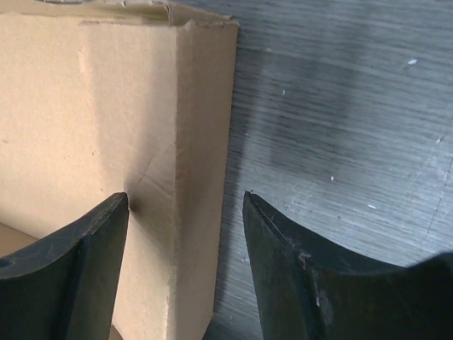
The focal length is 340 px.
Query: Tell me how far the end effector's fingertips are from the cardboard at pixel <75, 102>. Roughly is fine. Reply in plain English.
Result: roughly 10 cm
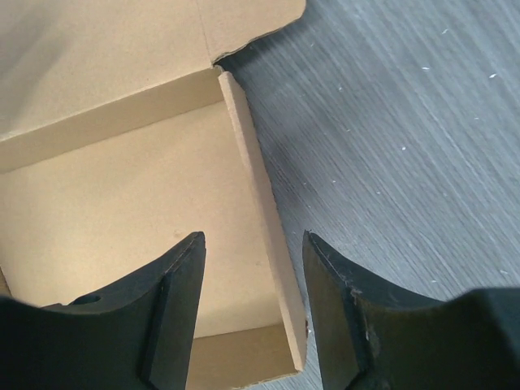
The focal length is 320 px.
Query: Tell me how far the end effector's fingertips are from the cardboard at pixel <131, 153>. Roughly is fine. Reply in plain English.
Result: roughly 15 cm
